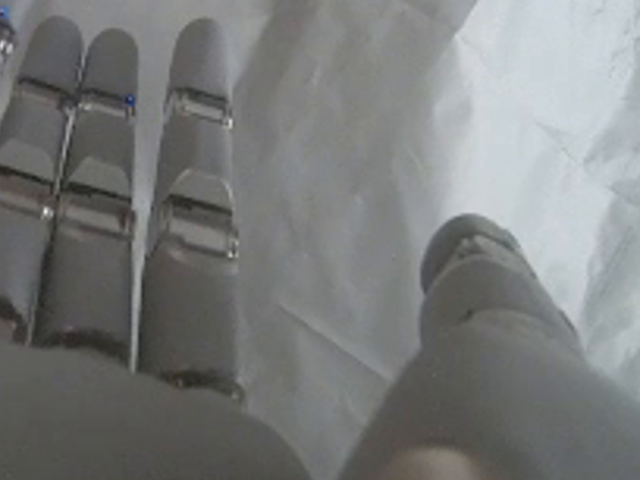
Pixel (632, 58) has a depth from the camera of 71.5 cm.
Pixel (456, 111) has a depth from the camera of 59.7 cm.
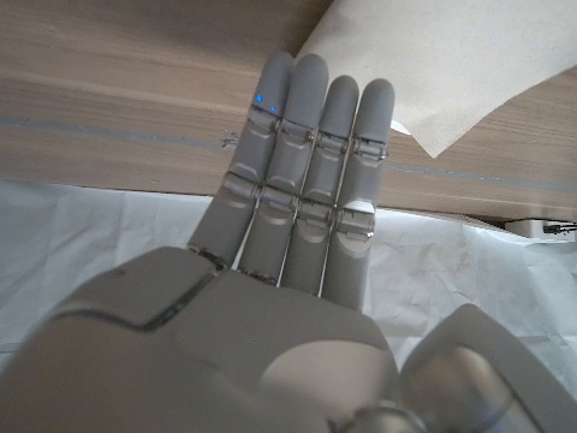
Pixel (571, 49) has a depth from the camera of 13.5 cm.
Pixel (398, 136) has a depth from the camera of 25.6 cm.
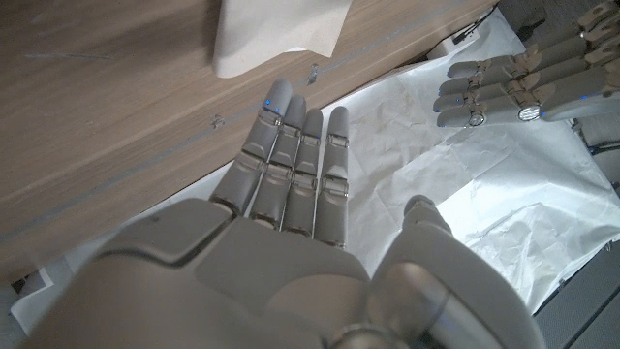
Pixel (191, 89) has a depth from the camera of 22.8 cm.
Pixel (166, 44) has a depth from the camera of 16.3 cm.
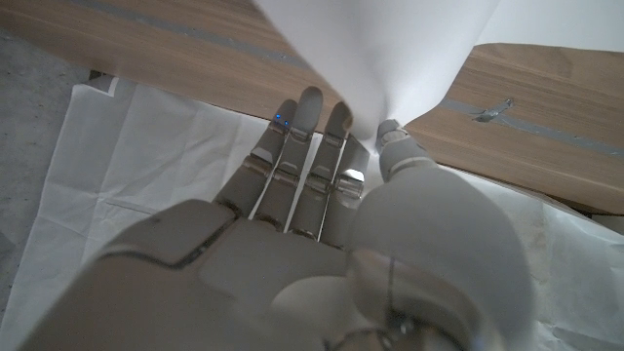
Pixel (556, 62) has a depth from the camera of 16.9 cm.
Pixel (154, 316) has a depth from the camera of 4.6 cm.
